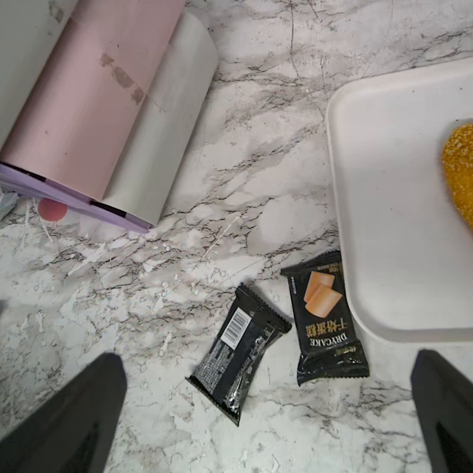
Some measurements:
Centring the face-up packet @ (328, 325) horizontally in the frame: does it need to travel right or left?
left

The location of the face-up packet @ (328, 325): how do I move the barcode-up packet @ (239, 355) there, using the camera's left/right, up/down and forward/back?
right by 7.0 cm, up by 2.5 cm and back by 0.7 cm

